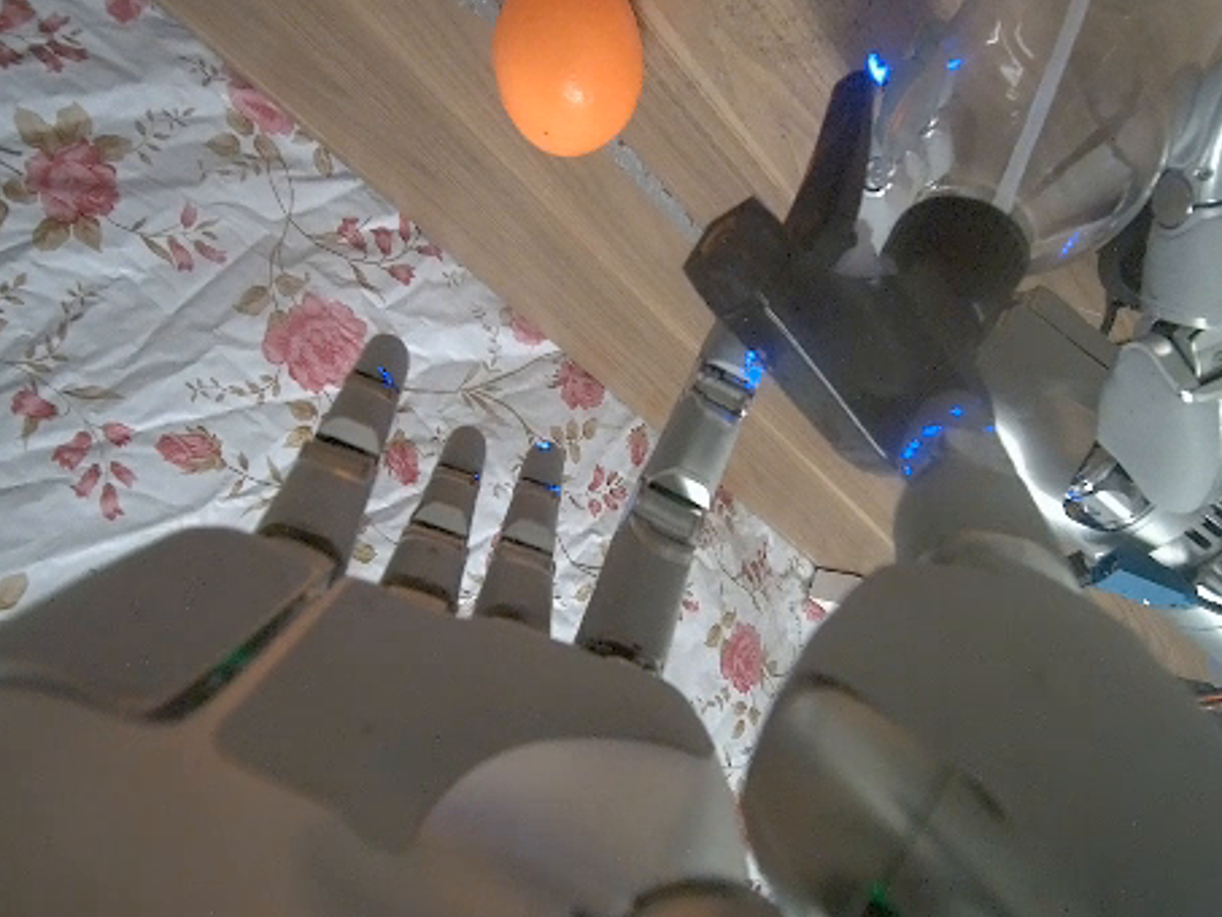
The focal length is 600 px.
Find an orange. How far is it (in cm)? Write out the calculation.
Location: (567, 49)
Edges: (495, 64), (640, 64)
Apparent size = 640 - 495 = 145 px
True size: about 6.8 cm
Distance = focal length * true size / apparent size = 600 * 6.8 / 145 = 28.1 cm
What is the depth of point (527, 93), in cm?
28.4
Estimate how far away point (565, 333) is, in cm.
61.0
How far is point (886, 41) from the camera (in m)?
0.263
